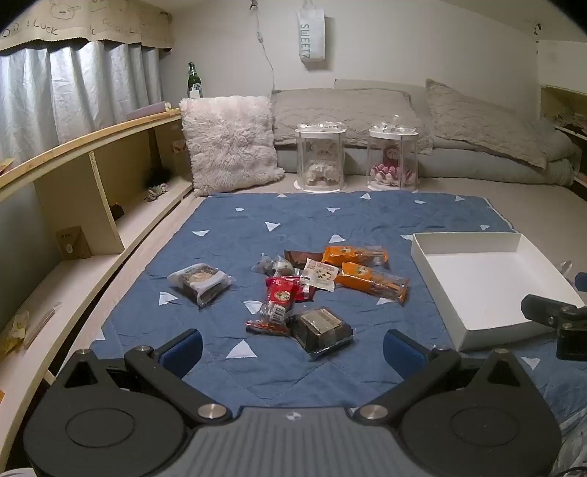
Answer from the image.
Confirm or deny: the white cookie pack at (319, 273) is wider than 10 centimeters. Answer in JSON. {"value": false}
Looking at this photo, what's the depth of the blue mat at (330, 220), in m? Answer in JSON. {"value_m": 0.697}
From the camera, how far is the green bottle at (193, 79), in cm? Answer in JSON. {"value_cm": 110.0}
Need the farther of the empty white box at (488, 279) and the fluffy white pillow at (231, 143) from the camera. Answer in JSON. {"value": "fluffy white pillow"}
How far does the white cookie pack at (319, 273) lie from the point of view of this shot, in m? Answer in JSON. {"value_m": 0.501}
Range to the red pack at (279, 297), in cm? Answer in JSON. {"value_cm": 41.6}
